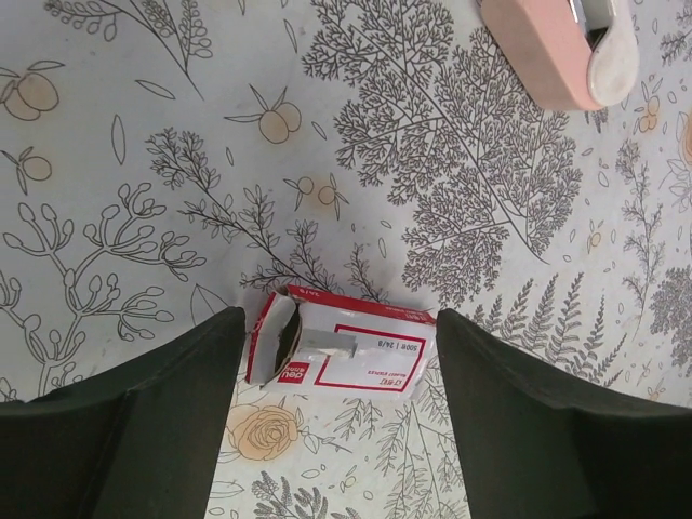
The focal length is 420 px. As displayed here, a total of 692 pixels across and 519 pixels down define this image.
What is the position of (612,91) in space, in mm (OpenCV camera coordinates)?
(102, -67, 161)

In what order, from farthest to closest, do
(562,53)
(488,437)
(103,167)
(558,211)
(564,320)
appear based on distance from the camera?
(564,320) → (558,211) → (562,53) → (103,167) → (488,437)

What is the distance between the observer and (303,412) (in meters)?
0.18

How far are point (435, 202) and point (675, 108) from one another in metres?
0.15

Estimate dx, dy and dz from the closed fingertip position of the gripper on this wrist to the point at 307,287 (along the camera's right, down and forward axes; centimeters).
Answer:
(-1.2, -1.0, 1.4)

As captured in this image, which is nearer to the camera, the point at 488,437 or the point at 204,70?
the point at 488,437

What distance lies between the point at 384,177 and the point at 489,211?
0.186ft

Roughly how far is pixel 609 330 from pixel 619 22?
17.6cm

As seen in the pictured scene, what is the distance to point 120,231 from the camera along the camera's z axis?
0.432ft

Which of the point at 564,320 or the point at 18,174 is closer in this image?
the point at 18,174

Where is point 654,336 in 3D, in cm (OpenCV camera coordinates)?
(20.6, 4.8, 27.9)

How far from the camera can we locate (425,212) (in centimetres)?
17.5

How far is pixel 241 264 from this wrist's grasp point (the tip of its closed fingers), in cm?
3.9

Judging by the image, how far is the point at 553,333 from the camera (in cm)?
23.4

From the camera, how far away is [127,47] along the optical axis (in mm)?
118

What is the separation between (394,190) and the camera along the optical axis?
0.546 feet

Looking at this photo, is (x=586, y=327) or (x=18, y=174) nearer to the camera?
(x=18, y=174)

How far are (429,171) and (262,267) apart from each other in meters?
0.08

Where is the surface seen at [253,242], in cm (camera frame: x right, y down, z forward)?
(-3.4, -0.8, 15.0)

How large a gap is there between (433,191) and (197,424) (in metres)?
0.12

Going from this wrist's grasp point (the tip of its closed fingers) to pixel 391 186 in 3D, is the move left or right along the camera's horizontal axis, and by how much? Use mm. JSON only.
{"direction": "right", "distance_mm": 21}

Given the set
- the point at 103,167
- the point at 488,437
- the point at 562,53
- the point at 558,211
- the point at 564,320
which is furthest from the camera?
the point at 564,320

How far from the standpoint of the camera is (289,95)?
14.0cm

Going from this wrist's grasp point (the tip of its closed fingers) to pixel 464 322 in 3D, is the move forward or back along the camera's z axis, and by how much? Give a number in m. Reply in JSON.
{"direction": "back", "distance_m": 0.022}

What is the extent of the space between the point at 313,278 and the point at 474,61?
106mm

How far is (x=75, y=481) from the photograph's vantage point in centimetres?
6.0

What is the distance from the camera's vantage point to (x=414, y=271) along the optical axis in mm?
182
